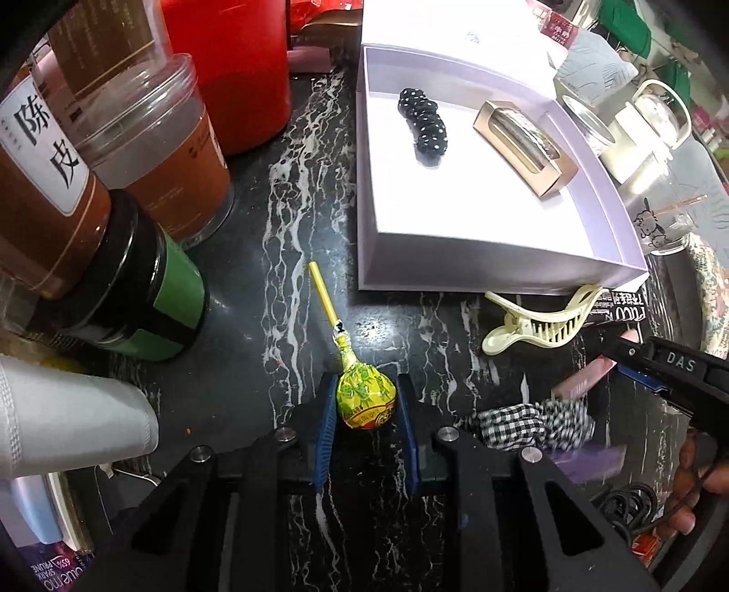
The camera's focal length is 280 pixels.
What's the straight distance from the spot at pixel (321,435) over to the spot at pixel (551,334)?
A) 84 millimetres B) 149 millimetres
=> B)
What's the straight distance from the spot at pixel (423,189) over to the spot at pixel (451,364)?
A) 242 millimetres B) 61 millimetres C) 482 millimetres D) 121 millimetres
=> D)
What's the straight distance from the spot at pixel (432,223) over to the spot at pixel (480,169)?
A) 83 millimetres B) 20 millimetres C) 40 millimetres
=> A)
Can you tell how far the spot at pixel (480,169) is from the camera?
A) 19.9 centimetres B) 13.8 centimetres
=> A)
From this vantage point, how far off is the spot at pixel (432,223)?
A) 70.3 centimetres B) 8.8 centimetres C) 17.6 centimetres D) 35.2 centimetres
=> C)
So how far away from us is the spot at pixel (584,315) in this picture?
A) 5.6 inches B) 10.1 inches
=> A)
